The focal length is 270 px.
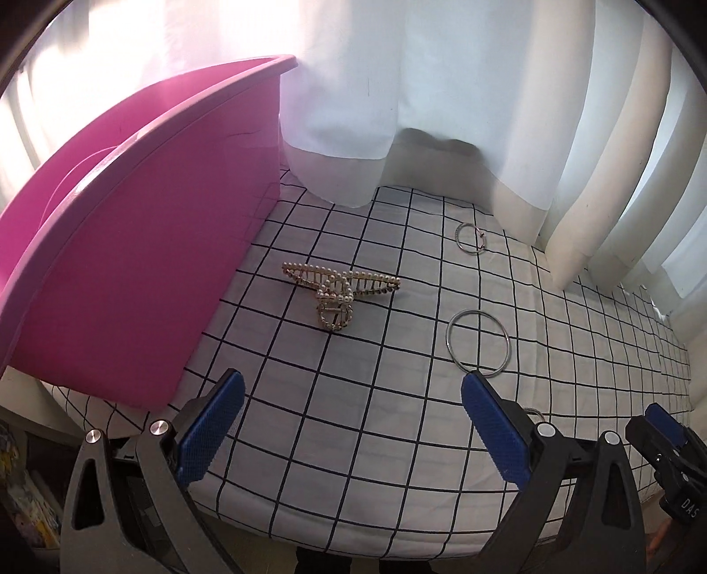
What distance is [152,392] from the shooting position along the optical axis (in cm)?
16.1

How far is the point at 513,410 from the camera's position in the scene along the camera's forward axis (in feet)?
0.246

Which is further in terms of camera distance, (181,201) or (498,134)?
(498,134)

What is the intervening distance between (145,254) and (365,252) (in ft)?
0.712

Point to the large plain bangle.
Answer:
(478, 342)

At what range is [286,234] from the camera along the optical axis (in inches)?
11.79

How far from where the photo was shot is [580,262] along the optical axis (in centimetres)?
24.2

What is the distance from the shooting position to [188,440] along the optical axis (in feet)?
0.202

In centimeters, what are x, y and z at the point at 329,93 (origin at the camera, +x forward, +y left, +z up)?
(21.8, 2.5, 20.6)

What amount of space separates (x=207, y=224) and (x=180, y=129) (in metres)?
0.095

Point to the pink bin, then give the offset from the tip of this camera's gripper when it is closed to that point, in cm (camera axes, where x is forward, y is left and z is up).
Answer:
(124, 247), offset (-2.6, 12.3, 6.1)

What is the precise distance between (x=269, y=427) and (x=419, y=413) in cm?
12.3

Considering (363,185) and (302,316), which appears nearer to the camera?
(302,316)

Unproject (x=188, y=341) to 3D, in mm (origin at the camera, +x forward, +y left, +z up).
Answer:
(206, 146, -40)

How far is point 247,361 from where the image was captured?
219mm

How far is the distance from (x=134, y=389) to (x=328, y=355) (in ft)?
0.535

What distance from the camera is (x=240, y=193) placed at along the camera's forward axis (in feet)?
0.728

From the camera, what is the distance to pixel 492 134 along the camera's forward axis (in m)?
0.267

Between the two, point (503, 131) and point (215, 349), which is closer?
point (215, 349)
